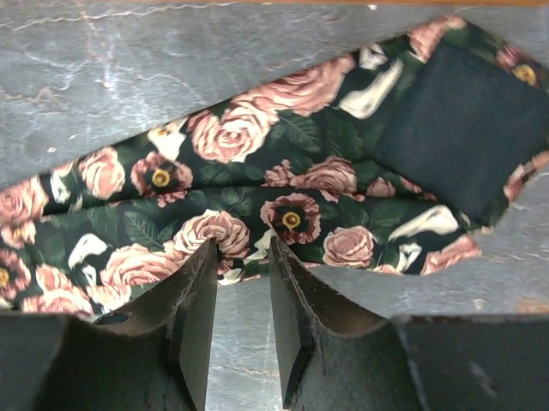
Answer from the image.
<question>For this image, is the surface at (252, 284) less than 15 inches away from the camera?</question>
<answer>yes</answer>
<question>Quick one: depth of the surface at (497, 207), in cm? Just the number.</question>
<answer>14.4</answer>
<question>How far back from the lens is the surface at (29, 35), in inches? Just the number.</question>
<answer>5.5</answer>
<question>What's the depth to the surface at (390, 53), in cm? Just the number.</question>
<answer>13.3</answer>
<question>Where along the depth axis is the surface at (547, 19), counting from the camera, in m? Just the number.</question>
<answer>0.130</answer>
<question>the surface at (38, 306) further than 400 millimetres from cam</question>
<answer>no</answer>
